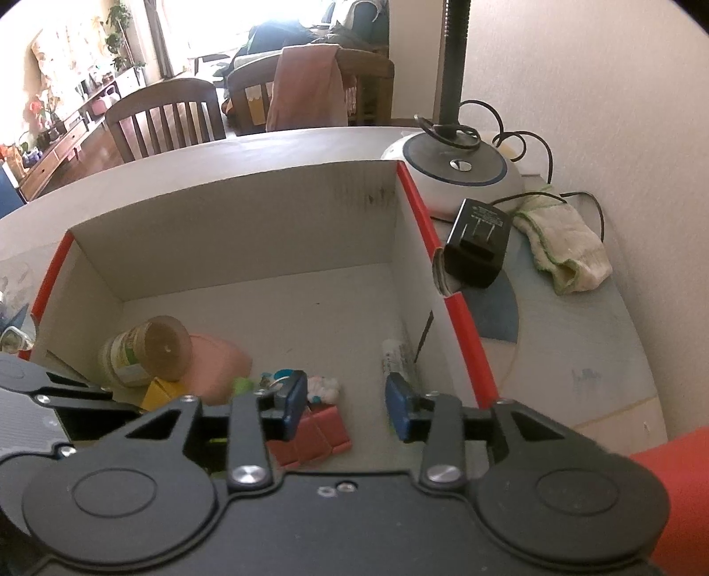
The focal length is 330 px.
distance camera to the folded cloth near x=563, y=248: 272 mm
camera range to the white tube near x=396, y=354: 237 mm
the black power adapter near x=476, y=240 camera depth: 243 mm
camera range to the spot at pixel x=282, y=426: 91 mm
